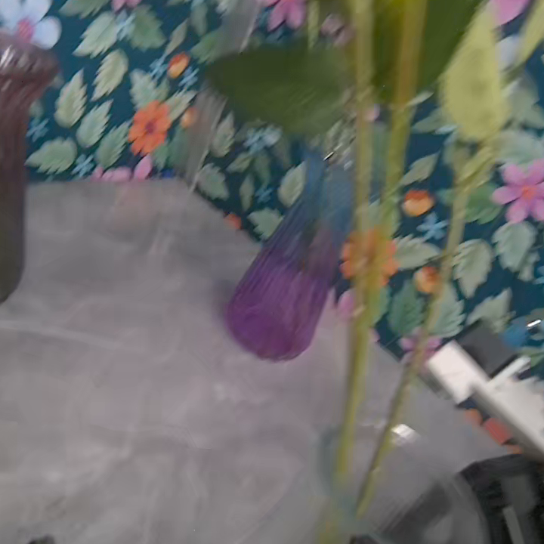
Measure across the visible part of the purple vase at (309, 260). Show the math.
Real size ≈ 7.9 cm
Opposite edges: (268, 240), (335, 273)
Apparent size = sqrt((335 - 268)^2 + (273 - 240)^2) = 75 px
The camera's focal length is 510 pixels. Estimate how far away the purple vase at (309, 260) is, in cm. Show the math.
Distance = focal length * real size / apparent size = 510 * 7.9 / 75 = 53.7 cm
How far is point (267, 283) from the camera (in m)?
0.56
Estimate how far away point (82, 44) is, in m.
0.68
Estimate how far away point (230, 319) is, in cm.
59.9
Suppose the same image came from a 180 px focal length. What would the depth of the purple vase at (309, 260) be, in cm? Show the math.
Distance = focal length * real size / apparent size = 180 * 7.9 / 75 = 19.0 cm
